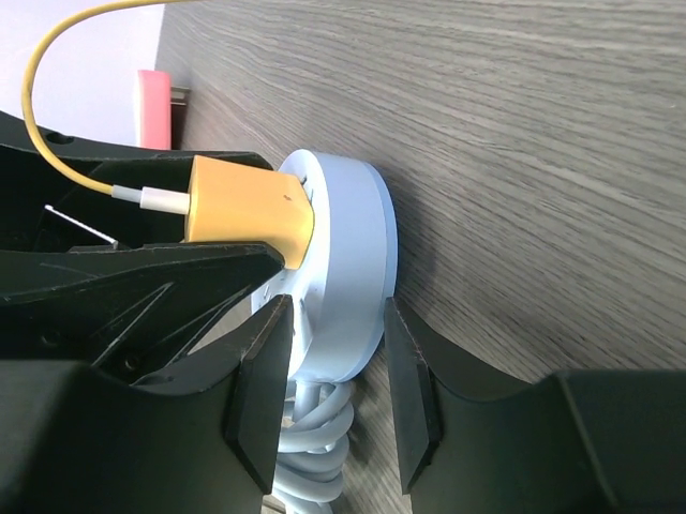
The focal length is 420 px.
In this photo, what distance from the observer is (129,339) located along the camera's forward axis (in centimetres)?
15.1

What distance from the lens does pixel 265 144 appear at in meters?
0.284

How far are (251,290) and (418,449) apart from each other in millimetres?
90

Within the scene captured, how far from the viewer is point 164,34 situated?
0.537m

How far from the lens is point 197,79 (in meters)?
0.415

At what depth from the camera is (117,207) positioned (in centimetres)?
17.6

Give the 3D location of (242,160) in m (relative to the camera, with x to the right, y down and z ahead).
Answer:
(-0.042, -0.040, 0.173)

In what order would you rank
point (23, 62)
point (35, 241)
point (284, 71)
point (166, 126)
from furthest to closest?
point (23, 62), point (166, 126), point (284, 71), point (35, 241)

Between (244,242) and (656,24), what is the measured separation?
13.2 cm

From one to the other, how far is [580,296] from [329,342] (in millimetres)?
80

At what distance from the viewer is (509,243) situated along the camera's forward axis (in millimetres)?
136

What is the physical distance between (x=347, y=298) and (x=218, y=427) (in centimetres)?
8.2

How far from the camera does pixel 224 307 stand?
0.156m

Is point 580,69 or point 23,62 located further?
point 23,62

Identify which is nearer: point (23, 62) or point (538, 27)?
point (538, 27)

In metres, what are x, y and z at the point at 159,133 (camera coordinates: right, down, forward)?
(-0.191, -0.127, 0.429)

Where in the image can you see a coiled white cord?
(319, 434)

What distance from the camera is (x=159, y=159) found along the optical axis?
16.5 centimetres

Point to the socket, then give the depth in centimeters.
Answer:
(354, 246), 14.3 centimeters
